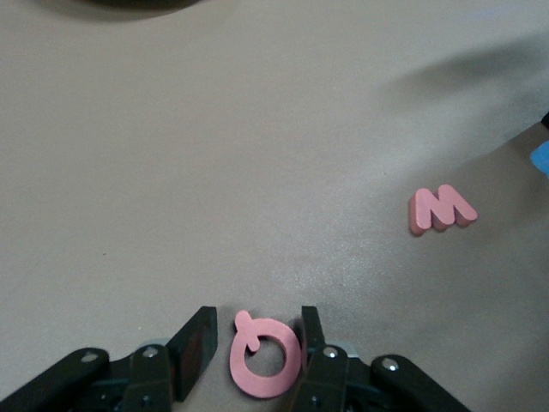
### Can you tell how far the spot at (220, 318) is from the camera? Use a full sentence.
The z-distance from the camera to the spot at (220, 318) is 15.9 cm.

### Which one is more in the foreground, the spot at (430, 227) or the spot at (26, 96)? Use a full sentence.
Comparing how far the spot at (430, 227) and the spot at (26, 96) are from the camera, the nearer is the spot at (430, 227).

### Range to the spot at (378, 254)? Use a full sentence.
The z-distance from the camera to the spot at (378, 254) is 17.7 cm.

### Would you say the spot at (38, 384) or the spot at (110, 247) is farther from the camera? Use a full sentence.
Of the spot at (38, 384) and the spot at (110, 247), the one with the larger depth is the spot at (110, 247).

### Give me the direct distance from the spot at (26, 96) to the spot at (288, 372). Use a full sentence.
Between the spot at (26, 96) and the spot at (288, 372), the distance is 23.0 cm.

